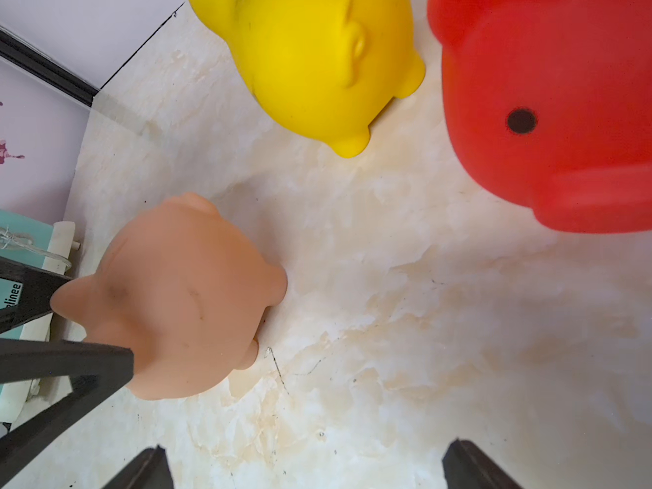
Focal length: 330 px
[request] What translation, sideways and vertical only, points the jaws at the yellow plastic pig at column 308, row 58? Answer in a sentence.
[reply] The move is 0.001 m left and 0.104 m up.
[request] my fingertips and the red plastic pig at column 614, row 119, less than 0.088 m apart?
[reply] No.
[request] How far to go forward till I'm level with the yellow plastic pig at column 308, row 58? Tell me briefly.
[reply] Approximately 0.129 m.
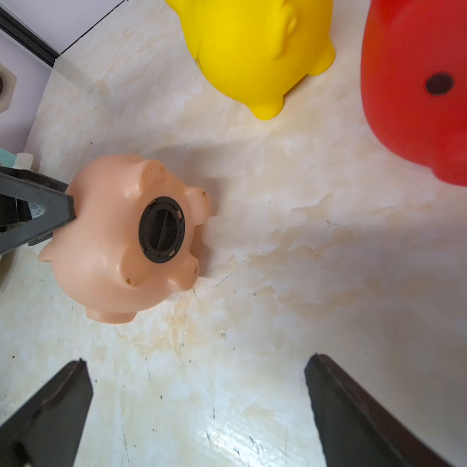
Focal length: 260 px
[request] What translation, sideways and vertical only, points the jaws at the tan pig? Answer in a sentence.
[reply] The move is 0.056 m left and 0.003 m up.
[request] How far to go forward till I'm level with the tan pig? Tell me briefly.
[reply] Approximately 0.073 m.
